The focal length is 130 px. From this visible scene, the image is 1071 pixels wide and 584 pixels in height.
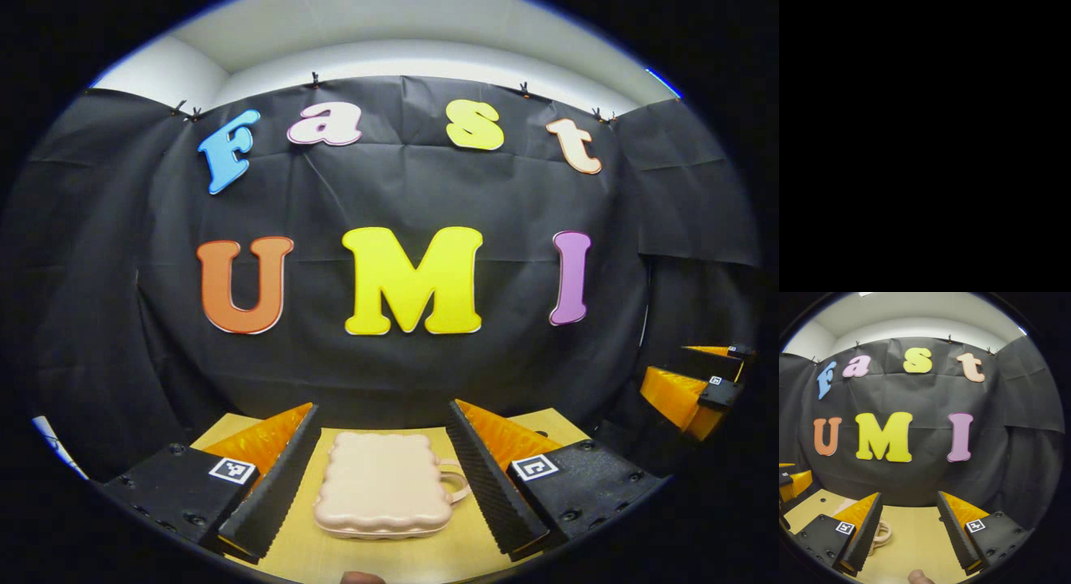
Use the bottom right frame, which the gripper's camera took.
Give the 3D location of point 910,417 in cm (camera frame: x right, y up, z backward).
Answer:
(-8.4, 14.4, -80.2)

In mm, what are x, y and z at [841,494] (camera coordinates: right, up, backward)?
(-655, -501, -810)

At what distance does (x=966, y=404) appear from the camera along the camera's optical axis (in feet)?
2.726

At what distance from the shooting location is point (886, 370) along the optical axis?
80.5 centimetres

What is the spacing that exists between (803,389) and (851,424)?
0.854 metres

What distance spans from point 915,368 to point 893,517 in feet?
3.719

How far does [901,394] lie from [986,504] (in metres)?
1.152

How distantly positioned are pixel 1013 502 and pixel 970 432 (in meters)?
0.752

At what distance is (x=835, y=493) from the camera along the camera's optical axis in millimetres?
812

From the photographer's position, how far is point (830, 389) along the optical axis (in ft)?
2.705

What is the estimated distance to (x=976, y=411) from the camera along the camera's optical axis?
837 millimetres

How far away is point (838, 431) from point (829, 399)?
0.329 meters

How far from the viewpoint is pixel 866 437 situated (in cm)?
79.1

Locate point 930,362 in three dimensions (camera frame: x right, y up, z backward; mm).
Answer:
(63, 624, -818)

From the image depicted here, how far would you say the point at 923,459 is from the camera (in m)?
0.800

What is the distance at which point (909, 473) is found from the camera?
2.634 feet

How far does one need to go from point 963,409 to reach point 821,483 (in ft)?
4.263

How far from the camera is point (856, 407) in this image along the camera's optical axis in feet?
2.654
